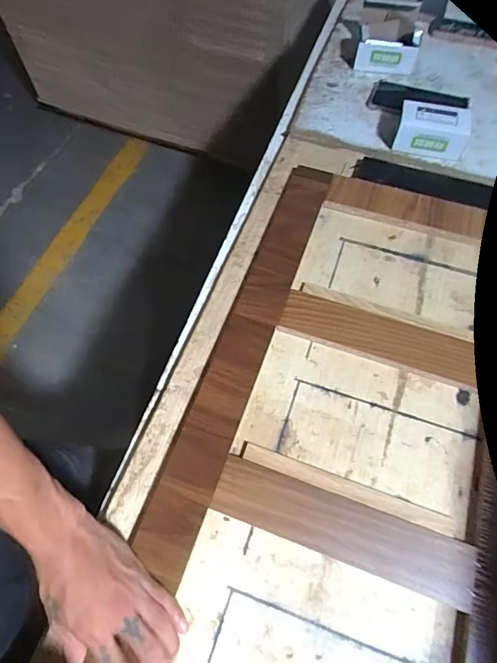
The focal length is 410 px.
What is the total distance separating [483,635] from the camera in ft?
1.268

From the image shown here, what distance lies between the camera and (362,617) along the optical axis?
0.406m

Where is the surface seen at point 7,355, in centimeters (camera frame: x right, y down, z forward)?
(-83.7, 8.4, 143.5)

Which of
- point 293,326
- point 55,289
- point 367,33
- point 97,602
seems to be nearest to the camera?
point 97,602

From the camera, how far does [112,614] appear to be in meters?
0.352

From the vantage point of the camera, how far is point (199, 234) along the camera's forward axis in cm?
170.3

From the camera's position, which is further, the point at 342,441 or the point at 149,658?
the point at 342,441

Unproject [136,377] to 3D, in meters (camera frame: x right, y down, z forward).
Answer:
(-0.391, 0.159, 1.443)

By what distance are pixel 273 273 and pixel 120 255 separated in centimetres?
125.2

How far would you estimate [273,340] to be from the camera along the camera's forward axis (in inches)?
21.14

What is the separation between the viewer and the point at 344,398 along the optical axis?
19.95 inches

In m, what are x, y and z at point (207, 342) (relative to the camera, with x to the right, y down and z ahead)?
(-0.053, 0.014, 0.538)

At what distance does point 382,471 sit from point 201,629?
245 mm

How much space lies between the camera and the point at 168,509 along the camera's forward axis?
1.429ft

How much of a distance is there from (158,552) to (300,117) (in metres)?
0.717

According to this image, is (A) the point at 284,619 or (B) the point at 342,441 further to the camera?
(B) the point at 342,441

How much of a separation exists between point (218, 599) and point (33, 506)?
0.664 ft

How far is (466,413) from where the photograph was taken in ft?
1.628

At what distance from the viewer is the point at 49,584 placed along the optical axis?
1.159 ft

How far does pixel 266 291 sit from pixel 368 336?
147 millimetres

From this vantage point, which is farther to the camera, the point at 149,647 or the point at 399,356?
the point at 399,356

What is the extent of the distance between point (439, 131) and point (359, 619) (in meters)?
0.687

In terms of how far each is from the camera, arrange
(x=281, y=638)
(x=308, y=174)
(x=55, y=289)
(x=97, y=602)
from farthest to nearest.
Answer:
1. (x=55, y=289)
2. (x=308, y=174)
3. (x=281, y=638)
4. (x=97, y=602)
